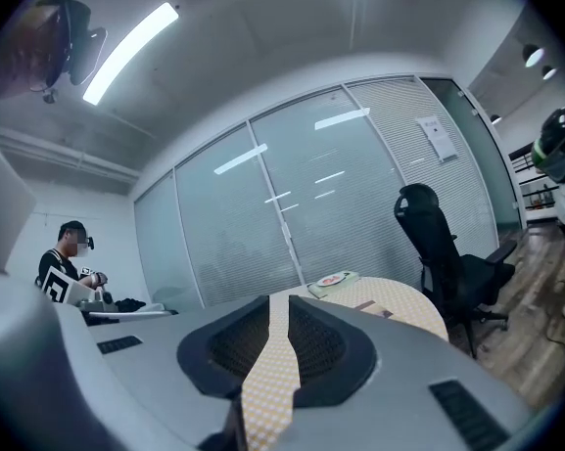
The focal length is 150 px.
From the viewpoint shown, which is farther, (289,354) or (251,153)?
(251,153)

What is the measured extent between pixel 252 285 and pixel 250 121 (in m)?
1.617

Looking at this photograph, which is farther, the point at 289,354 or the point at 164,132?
the point at 164,132

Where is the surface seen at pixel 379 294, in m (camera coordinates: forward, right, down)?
(0.478, 0.368, 0.263)

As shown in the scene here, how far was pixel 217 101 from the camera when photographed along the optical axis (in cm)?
144.2

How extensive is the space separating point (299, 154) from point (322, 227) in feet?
2.183

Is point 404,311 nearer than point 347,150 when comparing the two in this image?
Yes

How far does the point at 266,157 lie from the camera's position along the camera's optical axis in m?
1.281

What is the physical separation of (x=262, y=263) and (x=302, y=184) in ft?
2.445

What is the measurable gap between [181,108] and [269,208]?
2092 mm

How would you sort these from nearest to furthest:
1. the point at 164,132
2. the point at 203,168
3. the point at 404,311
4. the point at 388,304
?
the point at 404,311 < the point at 388,304 < the point at 203,168 < the point at 164,132

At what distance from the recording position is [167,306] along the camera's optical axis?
146.7cm

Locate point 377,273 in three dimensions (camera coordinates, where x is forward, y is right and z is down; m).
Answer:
(1.036, 0.753, 0.380)

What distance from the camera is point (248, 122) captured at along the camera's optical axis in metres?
1.332

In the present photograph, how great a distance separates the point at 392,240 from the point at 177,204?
2140 millimetres

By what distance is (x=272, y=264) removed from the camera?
121.8 centimetres

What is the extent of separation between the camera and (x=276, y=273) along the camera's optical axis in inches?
47.52

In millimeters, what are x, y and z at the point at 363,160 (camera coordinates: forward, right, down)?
(1096, 680, -538)

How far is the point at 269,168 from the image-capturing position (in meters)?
1.268

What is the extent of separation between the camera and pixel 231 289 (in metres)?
1.285

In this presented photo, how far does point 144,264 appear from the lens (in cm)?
158.9

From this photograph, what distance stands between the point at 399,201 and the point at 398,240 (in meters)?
0.455

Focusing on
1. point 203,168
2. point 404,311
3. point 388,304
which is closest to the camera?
point 404,311
